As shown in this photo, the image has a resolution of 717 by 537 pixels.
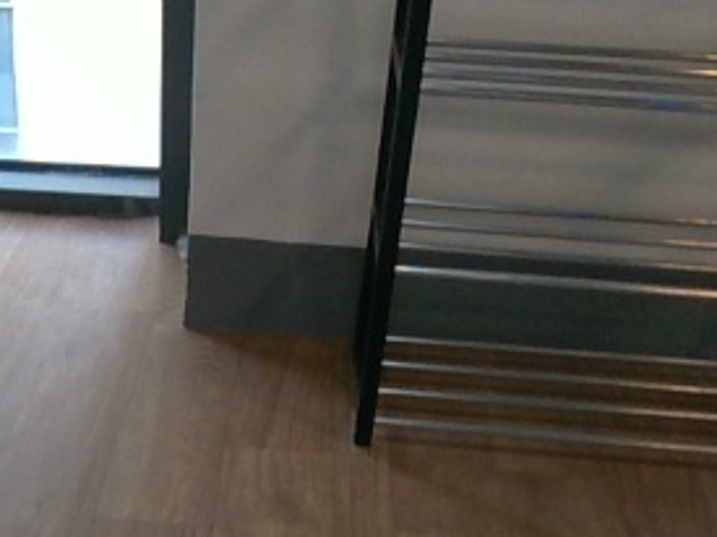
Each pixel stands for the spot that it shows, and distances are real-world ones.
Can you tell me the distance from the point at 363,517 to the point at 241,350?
33.1 centimetres

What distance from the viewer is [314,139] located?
3.847 feet

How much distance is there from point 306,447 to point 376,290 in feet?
0.54

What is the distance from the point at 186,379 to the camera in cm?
109.8

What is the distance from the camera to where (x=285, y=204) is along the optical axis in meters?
1.20

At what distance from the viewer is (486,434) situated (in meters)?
1.03

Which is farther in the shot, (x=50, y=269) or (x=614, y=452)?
(x=50, y=269)

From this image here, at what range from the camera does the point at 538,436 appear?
1.03 meters

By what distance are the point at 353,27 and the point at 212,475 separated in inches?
19.10

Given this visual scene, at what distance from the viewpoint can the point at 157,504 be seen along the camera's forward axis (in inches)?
34.89

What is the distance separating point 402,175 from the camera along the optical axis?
0.96m

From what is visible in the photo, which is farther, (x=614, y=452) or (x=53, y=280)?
(x=53, y=280)

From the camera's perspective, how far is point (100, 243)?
1.43 metres

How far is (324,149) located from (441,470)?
1.283ft

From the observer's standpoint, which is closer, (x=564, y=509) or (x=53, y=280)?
(x=564, y=509)

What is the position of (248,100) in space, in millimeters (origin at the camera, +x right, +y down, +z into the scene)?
(-120, -180, 1155)

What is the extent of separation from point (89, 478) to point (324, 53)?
0.51 metres

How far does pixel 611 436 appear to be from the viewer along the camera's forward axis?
105.5cm

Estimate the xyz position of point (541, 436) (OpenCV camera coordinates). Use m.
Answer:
(0.175, 0.164, 1.035)

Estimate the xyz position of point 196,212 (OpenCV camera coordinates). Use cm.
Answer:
(-18.6, -6.4, 120.4)

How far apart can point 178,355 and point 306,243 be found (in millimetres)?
197
